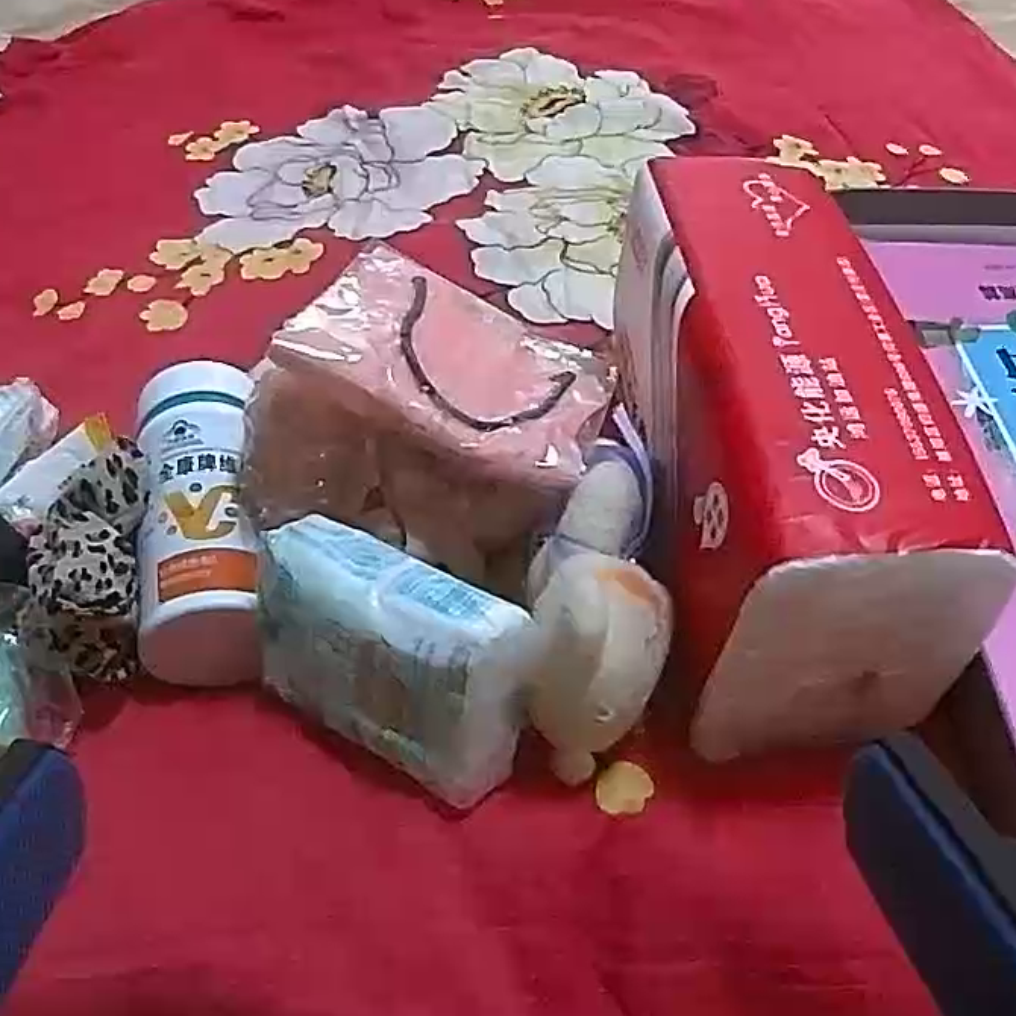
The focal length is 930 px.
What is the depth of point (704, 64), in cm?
55.4
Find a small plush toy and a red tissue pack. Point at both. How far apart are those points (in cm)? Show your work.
Small plush toy: pixel (601, 610), depth: about 21.9 cm
Red tissue pack: pixel (837, 563), depth: about 19.1 cm
Gap across the image: about 5.1 cm
Depth gap = 21.9 - 19.1 = 2.8 cm
Straight-line distance = sqrt(gap across the image^2 + depth gap^2) = sqrt(5.1^2 + 2.8^2) = 5.8 cm
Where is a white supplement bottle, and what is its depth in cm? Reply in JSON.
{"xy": [196, 542], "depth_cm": 27.1}
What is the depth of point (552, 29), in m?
0.60
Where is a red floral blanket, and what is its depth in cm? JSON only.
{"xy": [651, 980], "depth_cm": 20.7}
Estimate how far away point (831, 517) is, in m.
0.20
